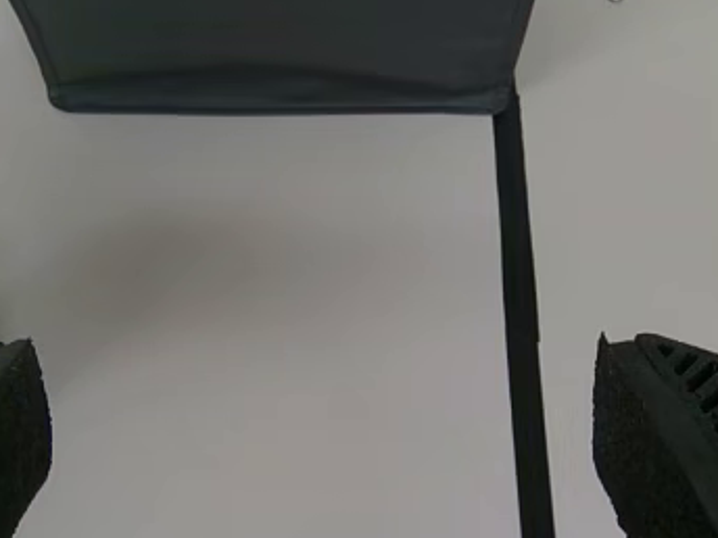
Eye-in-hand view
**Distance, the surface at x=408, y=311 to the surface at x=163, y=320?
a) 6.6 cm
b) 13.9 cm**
b)

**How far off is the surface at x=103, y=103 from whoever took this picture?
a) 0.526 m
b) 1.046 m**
a)

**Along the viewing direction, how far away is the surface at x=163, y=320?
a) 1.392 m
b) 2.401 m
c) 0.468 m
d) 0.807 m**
c)

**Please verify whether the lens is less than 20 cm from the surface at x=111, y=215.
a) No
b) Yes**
a)

